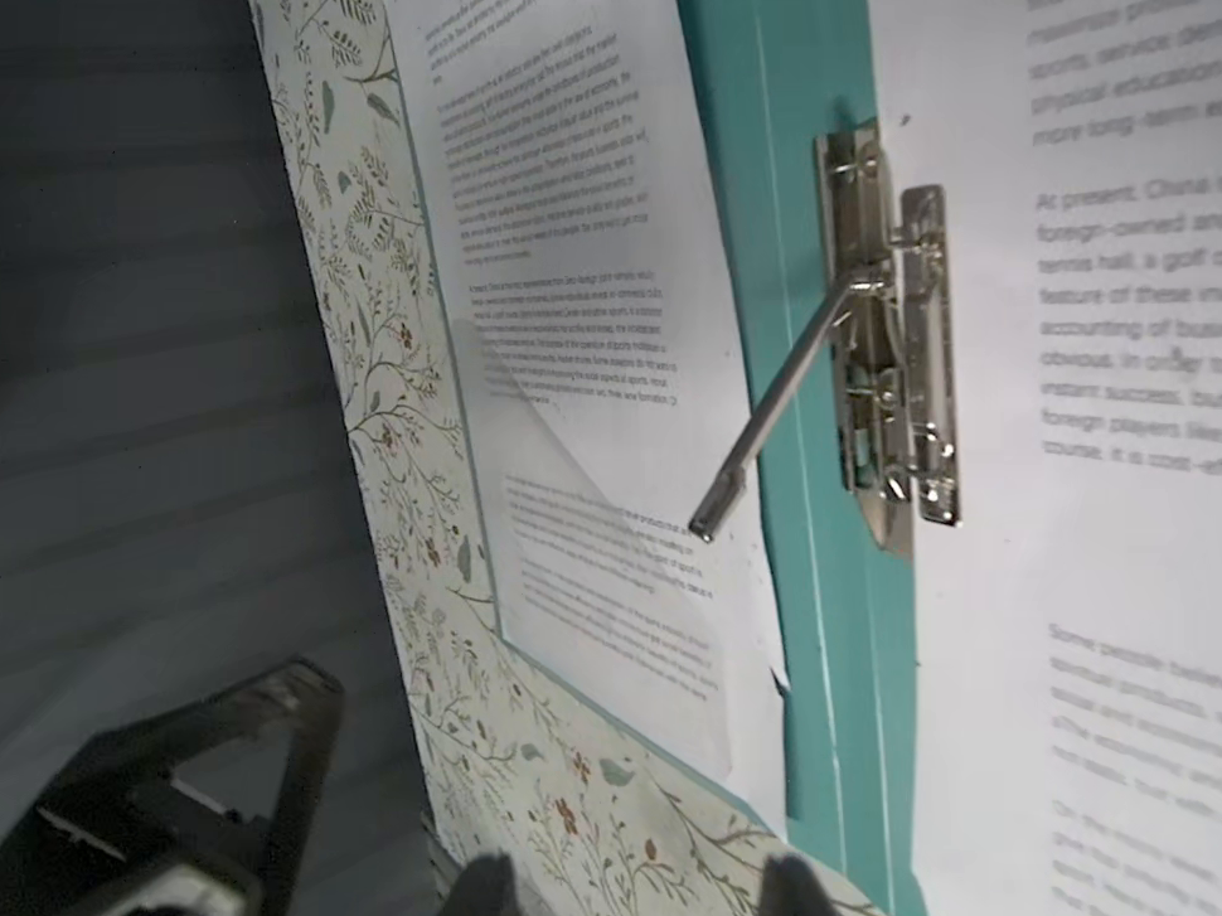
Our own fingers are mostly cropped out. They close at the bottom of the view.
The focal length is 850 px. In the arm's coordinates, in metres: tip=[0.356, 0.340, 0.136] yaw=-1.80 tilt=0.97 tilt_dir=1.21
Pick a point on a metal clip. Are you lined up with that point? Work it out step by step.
Metal clip: at (878, 320)
Spot straight below the gripper: (1151, 572)
Gap right in the picture: about -0.063 m
Gap up in the picture: about 0.033 m
Picture right, in the arm's axes = (cos(yaw), sin(yaw)) = (cos(-1.80), sin(-1.80)) = (-0.227, -0.974)
Picture up, in the arm's axes = (-sin(yaw), cos(yaw)) = (0.974, -0.227)
Move = gap right * picture right + gap up * picture up = -0.063 * (-0.227, -0.974) + 0.033 * (0.974, -0.227) = (0.046, 0.054) m
New position = tip + move = (0.356, 0.340) + (0.046, 0.054) = (0.402, 0.394) m
Length of the move = sqrt(0.046^2 + 0.054^2) = 0.071 m
Lined up (within 0.02 m)? 0.071 >= 0.02, so no
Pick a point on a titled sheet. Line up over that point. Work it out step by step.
Titled sheet: at (551, 110)
Spot straight below the gripper: (1151, 572)
Gap right in the picture: about -0.212 m
Gap up in the picture: about 0.072 m
Picture right, in the arm's axes = (cos(yaw), sin(yaw)) = (cos(-1.80), sin(-1.80)) = (-0.227, -0.974)
Picture up, in the arm's axes = (-sin(yaw), cos(yaw)) = (0.974, -0.227)
Move = gap right * picture right + gap up * picture up = -0.212 * (-0.227, -0.974) + 0.072 * (0.974, -0.227) = (0.118, 0.190) m
New position = tip + move = (0.356, 0.340) + (0.118, 0.190) = (0.474, 0.530) m
Length of the move = sqrt(0.118^2 + 0.190^2) = 0.224 m
Lined up before moving (within 0.02 m)? 0.224 >= 0.02, so no
